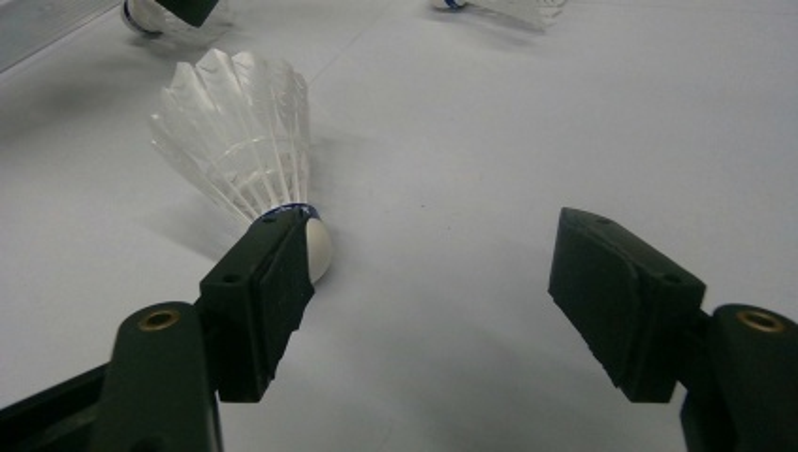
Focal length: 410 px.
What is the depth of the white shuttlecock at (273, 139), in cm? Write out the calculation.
Actual span ≈ 5.1 cm
Edges: (220, 206), (307, 98)
Span in the image = sqrt((307 - 220)^2 + (206 - 98)^2) = 139 px
Depth = focal length * actual span / span in the image = 410 * 5.1 / 139 = 15.0 cm
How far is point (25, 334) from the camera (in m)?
0.150
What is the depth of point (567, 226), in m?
0.090
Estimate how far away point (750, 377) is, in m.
0.052
